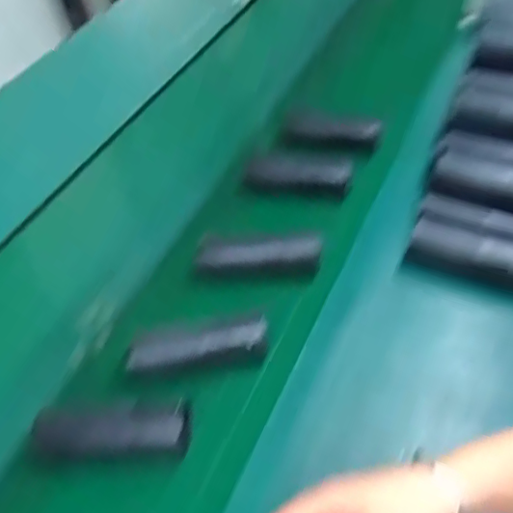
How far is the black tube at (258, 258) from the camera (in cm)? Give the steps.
Endpoints: (195, 258), (321, 254)
Real size ≈ 16.6 cm
Size in pixels = √((321 − 195)² + (258 − 254)²) = 126 px
Focal length ≈ 540 px
Depth = focal length × real size ÷ size in pixels = 540 × 16.6 ÷ 126 = 71.1 cm
